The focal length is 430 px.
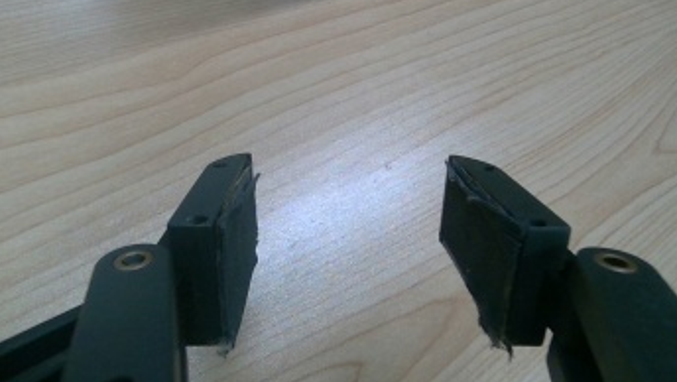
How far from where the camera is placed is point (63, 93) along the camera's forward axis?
5.75 inches

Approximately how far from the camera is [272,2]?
0.194 meters

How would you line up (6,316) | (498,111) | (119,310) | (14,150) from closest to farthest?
(119,310) < (6,316) < (14,150) < (498,111)

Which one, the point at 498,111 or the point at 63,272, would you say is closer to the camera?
the point at 63,272

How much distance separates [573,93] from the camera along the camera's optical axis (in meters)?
0.214

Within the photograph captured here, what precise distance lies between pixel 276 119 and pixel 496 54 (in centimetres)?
12.2

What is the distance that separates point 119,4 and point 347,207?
127 millimetres

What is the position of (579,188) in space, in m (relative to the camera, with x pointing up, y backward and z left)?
(0.001, -0.184, -0.102)

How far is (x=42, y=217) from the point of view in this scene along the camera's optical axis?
12.4 cm

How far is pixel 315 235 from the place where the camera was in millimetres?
143

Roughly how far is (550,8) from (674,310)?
23.2 cm

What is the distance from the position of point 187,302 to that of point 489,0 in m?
0.229

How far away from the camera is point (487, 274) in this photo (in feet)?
0.289

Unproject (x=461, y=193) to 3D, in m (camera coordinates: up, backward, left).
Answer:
(-0.001, -0.099, -0.028)

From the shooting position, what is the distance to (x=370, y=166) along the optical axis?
0.163 meters

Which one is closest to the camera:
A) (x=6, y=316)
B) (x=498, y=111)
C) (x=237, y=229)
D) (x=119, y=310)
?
(x=119, y=310)

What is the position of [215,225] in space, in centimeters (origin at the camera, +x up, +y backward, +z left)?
(-0.6, -7.8, 2.3)

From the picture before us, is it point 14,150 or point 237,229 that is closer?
point 237,229

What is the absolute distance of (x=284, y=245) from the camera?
139mm

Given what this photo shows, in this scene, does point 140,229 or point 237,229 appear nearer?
point 237,229

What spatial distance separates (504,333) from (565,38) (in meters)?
0.210

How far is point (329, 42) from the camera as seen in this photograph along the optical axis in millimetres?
190

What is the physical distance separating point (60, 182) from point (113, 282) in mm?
83
